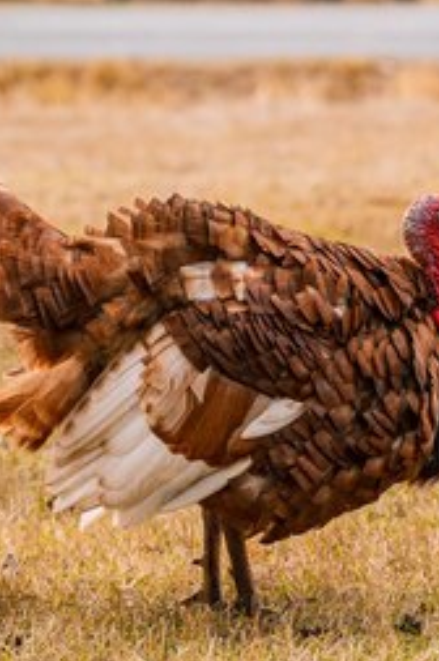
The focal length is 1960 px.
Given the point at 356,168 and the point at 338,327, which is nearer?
the point at 338,327

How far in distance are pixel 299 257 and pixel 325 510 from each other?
2.17ft

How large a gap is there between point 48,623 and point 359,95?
48.9 feet

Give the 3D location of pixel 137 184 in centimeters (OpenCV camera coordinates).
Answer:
(-59, -105, 1418)

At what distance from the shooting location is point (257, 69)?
66.7ft

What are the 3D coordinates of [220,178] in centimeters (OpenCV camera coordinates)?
(1, -110, 1441)

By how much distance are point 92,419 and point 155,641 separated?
61cm

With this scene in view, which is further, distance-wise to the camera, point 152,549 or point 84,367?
point 152,549

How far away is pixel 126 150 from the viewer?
16.3 metres

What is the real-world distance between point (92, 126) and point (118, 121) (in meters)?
0.44

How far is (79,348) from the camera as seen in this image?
16.7ft

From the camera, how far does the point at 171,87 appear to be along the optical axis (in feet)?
65.6

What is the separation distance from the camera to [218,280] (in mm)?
5012

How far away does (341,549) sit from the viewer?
235 inches

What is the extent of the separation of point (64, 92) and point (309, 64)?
2.54 meters

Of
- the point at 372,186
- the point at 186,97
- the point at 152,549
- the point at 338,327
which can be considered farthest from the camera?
the point at 186,97

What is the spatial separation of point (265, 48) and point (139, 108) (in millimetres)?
3168

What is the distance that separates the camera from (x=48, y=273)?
5.04m

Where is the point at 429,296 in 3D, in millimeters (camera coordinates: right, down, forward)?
(571, -92, 5328)

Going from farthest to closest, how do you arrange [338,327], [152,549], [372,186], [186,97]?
[186,97] → [372,186] → [152,549] → [338,327]

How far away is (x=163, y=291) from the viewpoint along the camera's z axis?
502 centimetres

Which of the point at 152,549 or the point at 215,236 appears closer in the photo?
the point at 215,236

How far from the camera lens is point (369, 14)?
2469 cm
